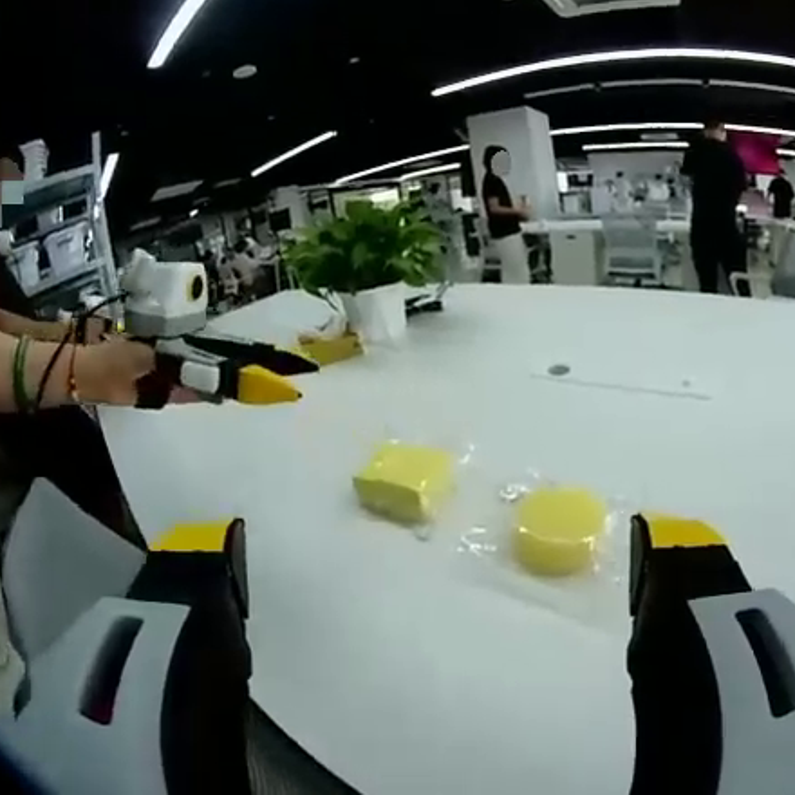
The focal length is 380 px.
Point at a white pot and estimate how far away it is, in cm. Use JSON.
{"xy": [376, 315], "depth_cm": 83.8}
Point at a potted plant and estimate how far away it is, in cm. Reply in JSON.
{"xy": [365, 253], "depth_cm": 71.8}
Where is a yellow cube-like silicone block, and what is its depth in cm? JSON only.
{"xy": [557, 519], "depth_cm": 27.6}
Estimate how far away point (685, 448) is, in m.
0.362
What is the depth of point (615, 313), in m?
0.826
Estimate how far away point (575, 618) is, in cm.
21.9
